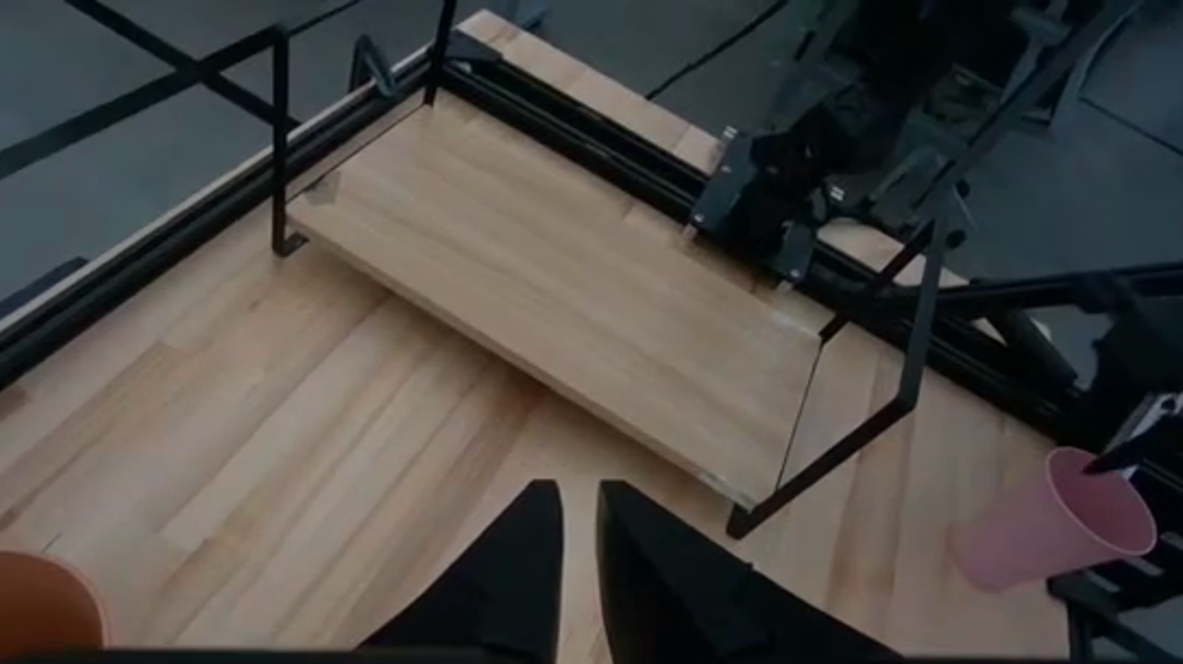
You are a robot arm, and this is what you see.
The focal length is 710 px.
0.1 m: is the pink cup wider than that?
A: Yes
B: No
B
